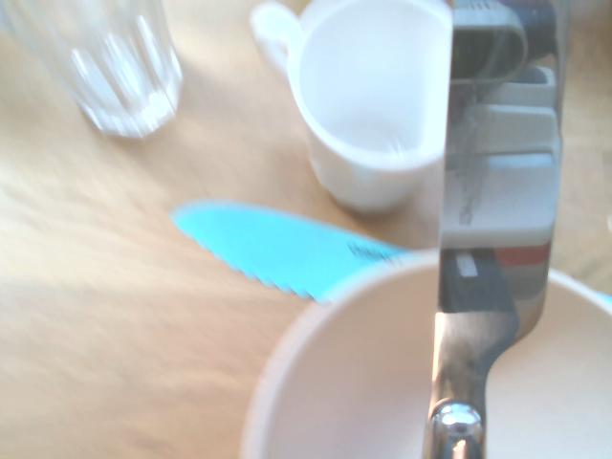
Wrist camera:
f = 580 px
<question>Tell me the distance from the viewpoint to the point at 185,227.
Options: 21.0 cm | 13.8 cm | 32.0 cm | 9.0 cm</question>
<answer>32.0 cm</answer>
